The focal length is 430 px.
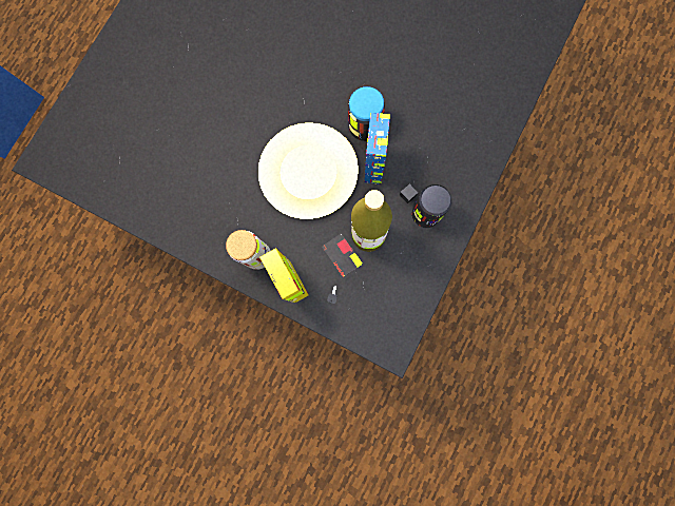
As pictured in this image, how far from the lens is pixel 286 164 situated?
3.335ft

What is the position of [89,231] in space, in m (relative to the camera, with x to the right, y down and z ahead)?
(-1.110, -0.097, 1.931)

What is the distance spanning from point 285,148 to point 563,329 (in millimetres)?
1420

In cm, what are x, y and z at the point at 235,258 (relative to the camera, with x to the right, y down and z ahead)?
(-19.8, 1.1, 84.1)

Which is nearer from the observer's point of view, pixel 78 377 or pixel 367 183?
pixel 367 183

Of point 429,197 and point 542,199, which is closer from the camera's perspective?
point 429,197

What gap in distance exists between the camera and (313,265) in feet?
3.222

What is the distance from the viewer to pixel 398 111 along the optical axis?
1.030 meters

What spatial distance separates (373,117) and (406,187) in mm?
195

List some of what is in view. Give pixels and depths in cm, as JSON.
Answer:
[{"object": "card", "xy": [342, 255], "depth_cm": 98.2}, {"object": "can", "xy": [431, 206], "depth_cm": 86.7}, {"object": "bottle", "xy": [370, 221], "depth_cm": 76.0}, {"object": "box", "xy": [377, 148], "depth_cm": 83.0}]

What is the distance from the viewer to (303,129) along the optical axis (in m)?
1.018

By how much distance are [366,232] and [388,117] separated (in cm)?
23.5

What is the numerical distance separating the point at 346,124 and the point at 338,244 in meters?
0.289

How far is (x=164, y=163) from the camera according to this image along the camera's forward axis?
1.034 metres

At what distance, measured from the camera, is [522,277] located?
1822 millimetres

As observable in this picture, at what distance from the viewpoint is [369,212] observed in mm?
721

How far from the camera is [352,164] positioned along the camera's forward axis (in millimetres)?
1000
